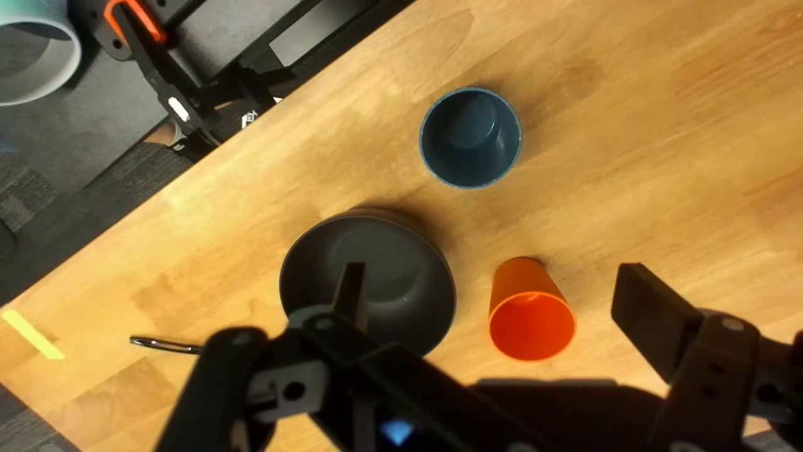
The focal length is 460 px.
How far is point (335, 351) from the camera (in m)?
0.104
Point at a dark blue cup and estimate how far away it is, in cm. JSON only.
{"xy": [469, 139], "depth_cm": 43.0}
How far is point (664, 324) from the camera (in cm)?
13.1
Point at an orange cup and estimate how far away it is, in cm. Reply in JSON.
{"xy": [531, 317], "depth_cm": 47.1}
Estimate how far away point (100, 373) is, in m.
0.613
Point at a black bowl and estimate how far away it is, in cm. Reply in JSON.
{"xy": [366, 236], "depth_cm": 48.1}
